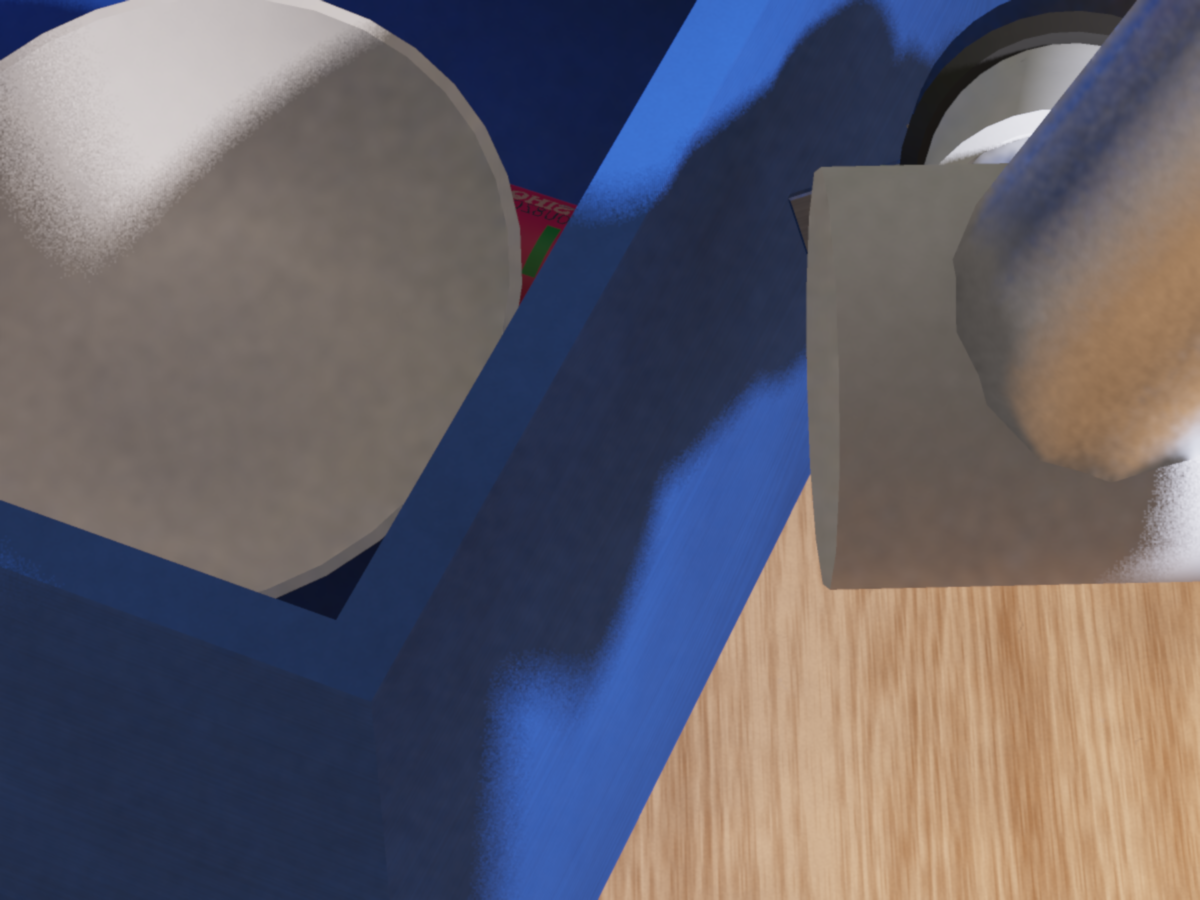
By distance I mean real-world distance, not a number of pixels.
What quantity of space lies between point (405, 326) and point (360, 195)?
0.124 ft

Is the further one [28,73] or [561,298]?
[28,73]

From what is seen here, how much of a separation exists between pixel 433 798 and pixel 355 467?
0.20 meters

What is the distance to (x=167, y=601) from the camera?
0.65m

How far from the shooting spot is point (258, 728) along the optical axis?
2.164 ft

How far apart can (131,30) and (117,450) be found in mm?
106

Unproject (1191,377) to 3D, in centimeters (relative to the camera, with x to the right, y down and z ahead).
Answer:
(8.1, -1.0, 49.5)

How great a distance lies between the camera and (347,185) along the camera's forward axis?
35.74 inches

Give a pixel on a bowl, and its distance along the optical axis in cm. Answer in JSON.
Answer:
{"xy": [240, 279], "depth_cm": 90.8}

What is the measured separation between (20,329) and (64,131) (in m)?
0.05

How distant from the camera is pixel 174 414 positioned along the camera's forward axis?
89.7 cm

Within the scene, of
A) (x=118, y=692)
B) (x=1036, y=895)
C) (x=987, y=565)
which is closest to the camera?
(x=987, y=565)

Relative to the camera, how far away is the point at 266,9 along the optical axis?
2.944 feet

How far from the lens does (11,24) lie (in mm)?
1041

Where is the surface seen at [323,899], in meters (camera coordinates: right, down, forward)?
(-0.054, 0.087, 0.700)

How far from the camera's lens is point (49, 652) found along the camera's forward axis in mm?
671

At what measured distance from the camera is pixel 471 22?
1.04 metres
